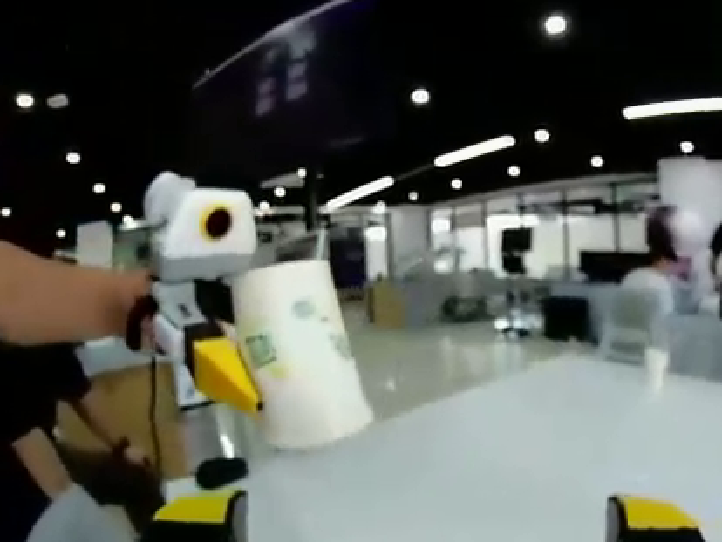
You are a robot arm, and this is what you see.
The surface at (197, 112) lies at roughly 0.828 m from the camera.
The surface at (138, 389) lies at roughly 1.574 m from the camera.
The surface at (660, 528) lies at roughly 0.052 m from the camera.
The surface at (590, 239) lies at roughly 4.906 m from the camera.
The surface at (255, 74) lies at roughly 0.703 m from the camera.
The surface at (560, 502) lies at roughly 0.367 m from the camera.
